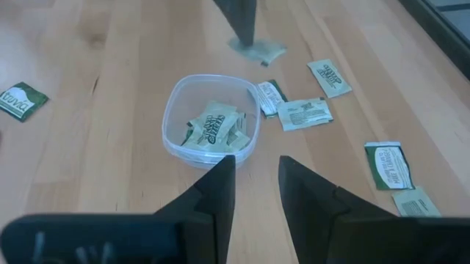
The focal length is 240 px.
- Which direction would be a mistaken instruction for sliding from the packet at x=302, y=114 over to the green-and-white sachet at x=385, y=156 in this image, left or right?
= left
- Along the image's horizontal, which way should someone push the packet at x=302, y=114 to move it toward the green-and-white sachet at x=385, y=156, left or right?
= right
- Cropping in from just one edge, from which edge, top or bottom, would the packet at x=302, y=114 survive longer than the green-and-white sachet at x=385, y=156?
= bottom
